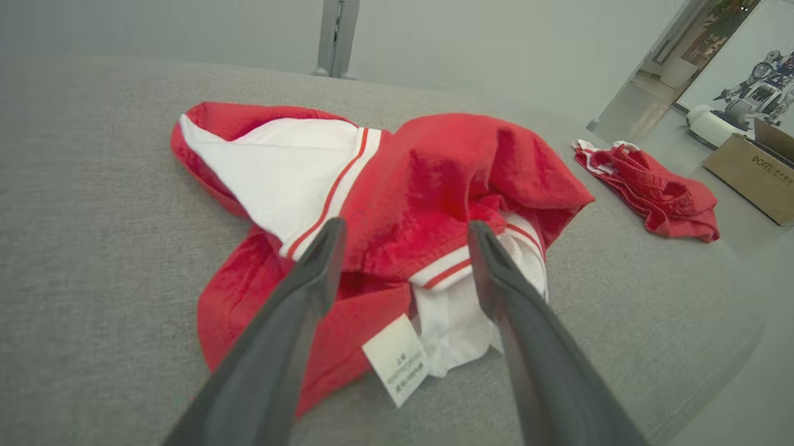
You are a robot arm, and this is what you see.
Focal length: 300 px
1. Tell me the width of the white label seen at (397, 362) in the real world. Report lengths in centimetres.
2.6 cm.
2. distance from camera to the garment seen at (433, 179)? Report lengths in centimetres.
16.4 cm.
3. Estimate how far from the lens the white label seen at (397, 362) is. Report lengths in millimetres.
139 mm.
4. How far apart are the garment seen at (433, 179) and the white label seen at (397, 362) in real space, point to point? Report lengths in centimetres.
9.3 cm.
